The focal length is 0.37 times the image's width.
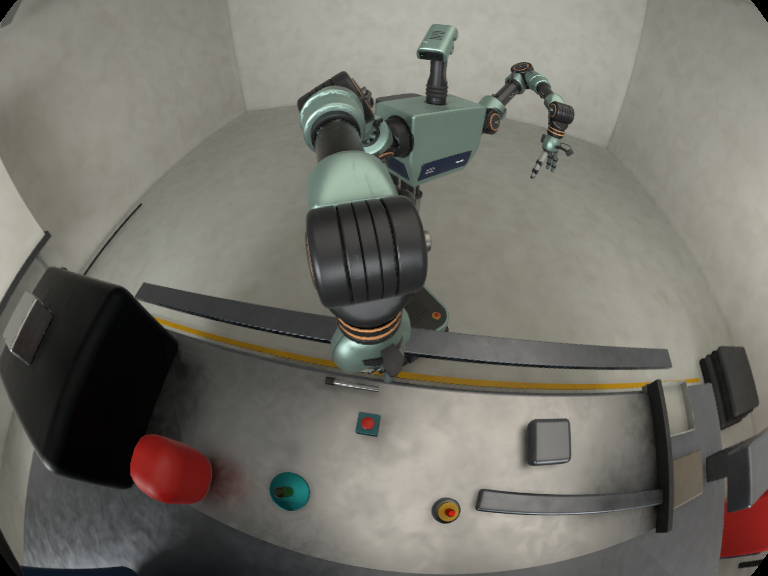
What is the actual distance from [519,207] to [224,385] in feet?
10.00

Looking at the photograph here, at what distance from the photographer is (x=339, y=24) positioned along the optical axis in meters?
3.78

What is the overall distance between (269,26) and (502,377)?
7204 millimetres

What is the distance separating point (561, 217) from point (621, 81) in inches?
188.66

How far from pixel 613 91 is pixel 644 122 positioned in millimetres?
1077

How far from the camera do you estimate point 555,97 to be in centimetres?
65.2

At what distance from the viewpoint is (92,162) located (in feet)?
6.87

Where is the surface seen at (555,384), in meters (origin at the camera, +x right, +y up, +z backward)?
(1.132, -0.637, -1.544)

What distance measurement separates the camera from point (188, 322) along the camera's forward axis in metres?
1.85

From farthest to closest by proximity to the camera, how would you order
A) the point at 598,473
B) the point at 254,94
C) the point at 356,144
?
the point at 254,94, the point at 598,473, the point at 356,144

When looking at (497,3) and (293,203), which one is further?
(497,3)

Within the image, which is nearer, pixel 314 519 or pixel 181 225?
pixel 314 519

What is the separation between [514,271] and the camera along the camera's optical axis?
216.4cm

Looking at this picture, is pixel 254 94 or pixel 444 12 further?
pixel 254 94

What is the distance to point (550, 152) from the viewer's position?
750mm

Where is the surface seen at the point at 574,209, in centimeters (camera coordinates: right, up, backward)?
(232.9, 96.0, -280.3)

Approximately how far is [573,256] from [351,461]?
2665mm

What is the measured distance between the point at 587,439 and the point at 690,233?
4745mm

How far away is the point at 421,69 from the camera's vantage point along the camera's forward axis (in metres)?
4.43

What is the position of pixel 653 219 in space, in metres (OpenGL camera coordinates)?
(4.262, 1.083, -2.898)

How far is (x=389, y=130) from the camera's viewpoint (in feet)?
1.93

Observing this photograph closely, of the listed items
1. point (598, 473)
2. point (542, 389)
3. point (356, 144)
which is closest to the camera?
point (356, 144)

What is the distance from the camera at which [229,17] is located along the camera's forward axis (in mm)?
3434
